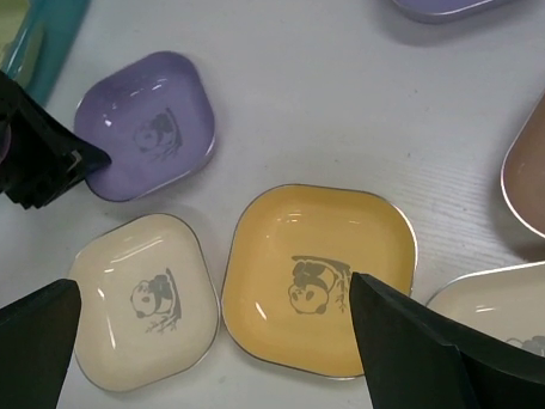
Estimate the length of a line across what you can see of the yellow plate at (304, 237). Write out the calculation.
Physical span ≈ 14.7 cm
Edge pixels: (299, 369), (338, 188)
Apparent span = sqrt((338 - 299)^2 + (369 - 188)^2) = 185 px
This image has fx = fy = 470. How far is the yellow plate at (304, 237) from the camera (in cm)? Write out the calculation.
Depth = focal length * physical span / apparent span = 470 * 14.7 / 185 = 37.3 cm
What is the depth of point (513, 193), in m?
0.34
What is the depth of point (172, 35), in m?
0.51
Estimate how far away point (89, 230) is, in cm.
49.0
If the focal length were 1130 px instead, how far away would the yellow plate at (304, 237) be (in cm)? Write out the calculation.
Depth = focal length * physical span / apparent span = 1130 * 14.7 / 185 = 89.8 cm
